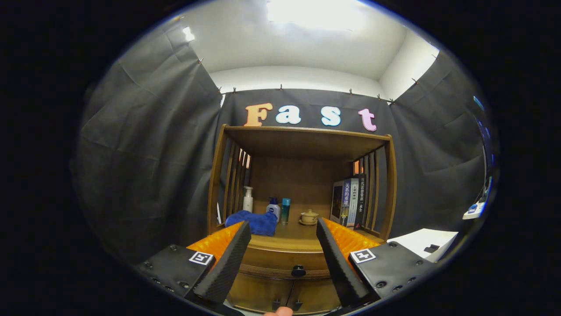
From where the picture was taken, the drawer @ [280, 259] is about 32.2 centimeters away.
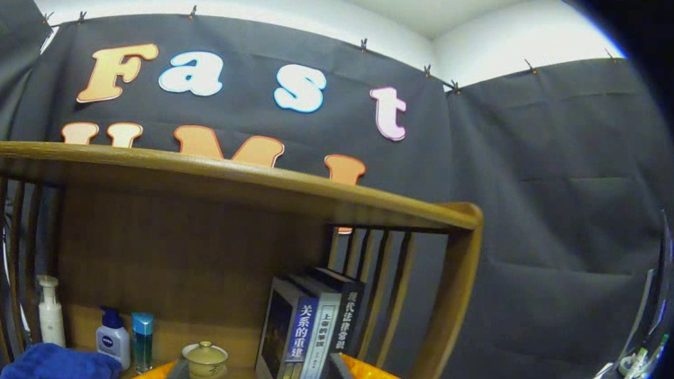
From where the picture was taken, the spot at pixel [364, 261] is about 42.7 centimeters away.
